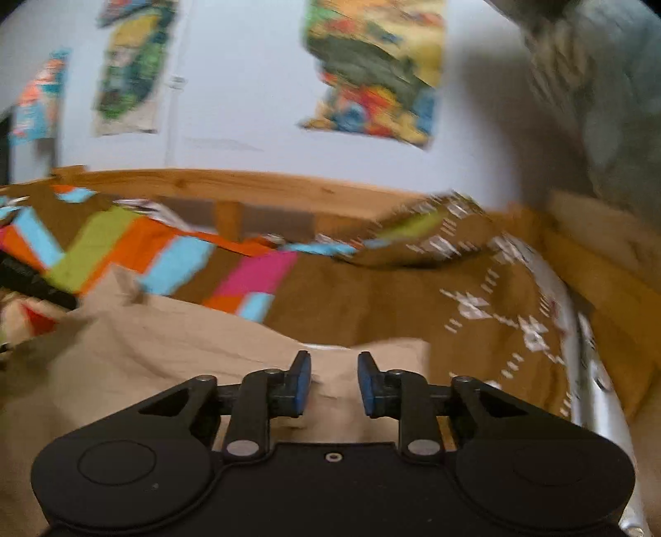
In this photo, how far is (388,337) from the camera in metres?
0.303

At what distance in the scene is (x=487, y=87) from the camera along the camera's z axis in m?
0.424

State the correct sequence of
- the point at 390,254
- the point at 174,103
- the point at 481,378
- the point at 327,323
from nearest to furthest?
the point at 481,378, the point at 327,323, the point at 390,254, the point at 174,103

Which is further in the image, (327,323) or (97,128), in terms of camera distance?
(97,128)

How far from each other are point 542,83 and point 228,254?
0.540 meters

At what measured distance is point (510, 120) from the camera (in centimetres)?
43.7

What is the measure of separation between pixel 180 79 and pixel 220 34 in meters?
0.132

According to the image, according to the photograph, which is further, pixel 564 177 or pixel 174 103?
pixel 174 103

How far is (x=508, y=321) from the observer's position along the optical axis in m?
0.256

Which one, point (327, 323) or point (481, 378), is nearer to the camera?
point (481, 378)

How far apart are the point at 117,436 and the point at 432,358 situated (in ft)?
0.845

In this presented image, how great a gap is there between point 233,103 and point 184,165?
16.9cm

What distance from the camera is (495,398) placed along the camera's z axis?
74mm

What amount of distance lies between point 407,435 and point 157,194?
635 mm

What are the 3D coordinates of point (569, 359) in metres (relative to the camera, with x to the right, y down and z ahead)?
(0.226, 0.070, 0.229)

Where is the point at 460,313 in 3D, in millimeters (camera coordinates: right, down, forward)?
(125, 27, 287)

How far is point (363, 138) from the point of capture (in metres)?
0.507

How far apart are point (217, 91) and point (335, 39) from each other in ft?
0.837

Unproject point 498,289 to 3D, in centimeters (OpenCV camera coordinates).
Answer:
(16.7, 0.3, 28.2)

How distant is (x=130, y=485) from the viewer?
0.125 feet

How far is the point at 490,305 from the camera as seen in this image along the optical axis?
0.909 feet

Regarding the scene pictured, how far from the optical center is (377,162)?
518 millimetres

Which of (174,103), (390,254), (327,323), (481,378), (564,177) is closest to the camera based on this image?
(481,378)
